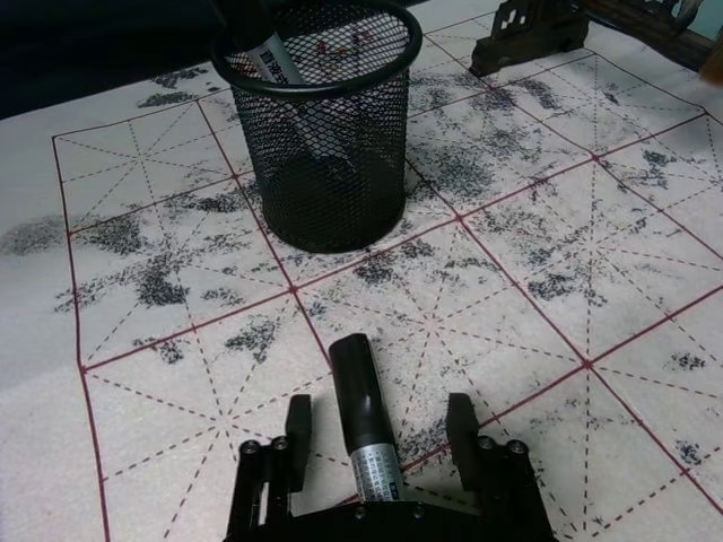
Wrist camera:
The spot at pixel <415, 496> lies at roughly 6.6 inches from the camera.
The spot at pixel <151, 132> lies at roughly 12.5 inches from the camera.
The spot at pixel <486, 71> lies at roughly 13.5 inches from the camera.
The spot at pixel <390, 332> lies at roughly 8.3 inches from the camera.
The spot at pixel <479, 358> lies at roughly 7.9 inches from the camera.
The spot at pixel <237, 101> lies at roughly 7.6 inches from the camera.
